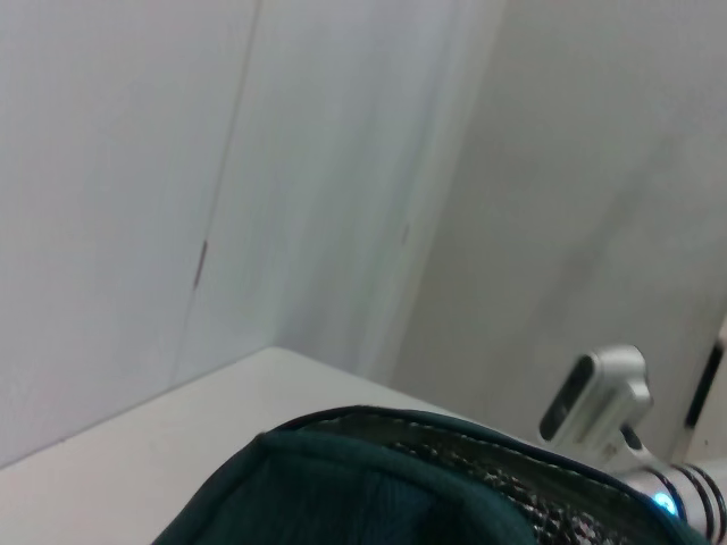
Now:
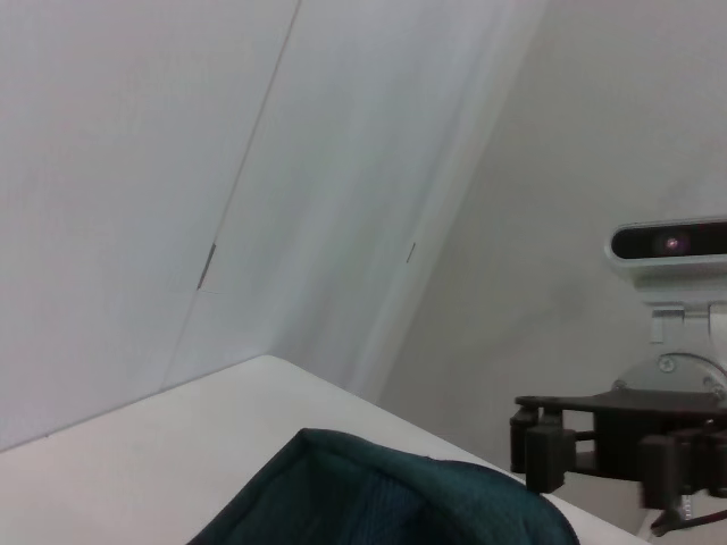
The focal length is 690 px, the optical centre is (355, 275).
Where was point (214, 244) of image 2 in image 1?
[205, 242]
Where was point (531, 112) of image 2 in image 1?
[510, 85]
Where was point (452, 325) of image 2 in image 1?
[455, 304]
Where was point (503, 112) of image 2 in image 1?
[483, 88]
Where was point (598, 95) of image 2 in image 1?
[575, 62]
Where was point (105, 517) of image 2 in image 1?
[125, 510]
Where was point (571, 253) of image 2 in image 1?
[565, 221]
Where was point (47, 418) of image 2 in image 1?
[60, 423]
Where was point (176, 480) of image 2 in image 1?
[191, 471]
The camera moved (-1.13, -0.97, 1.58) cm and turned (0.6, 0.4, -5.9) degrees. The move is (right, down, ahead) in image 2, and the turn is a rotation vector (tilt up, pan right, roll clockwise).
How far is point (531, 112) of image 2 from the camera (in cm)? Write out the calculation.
In image 1: (510, 85)
Lens distortion: small
Corrected for the turn = (510, 85) rotated by (-0.6, -0.4, 5.9) degrees = (523, 110)
Shift in x = 523 - 531 = -8 px, too small to triangulate
Depth ≈ 151.8 cm
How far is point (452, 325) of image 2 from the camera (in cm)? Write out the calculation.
In image 1: (455, 304)
Lens distortion: small
Corrected for the turn = (455, 304) rotated by (-0.6, -0.4, 5.9) degrees = (446, 321)
Shift in x = 446 - 452 = -6 px, too small to triangulate
Depth ≈ 161.1 cm
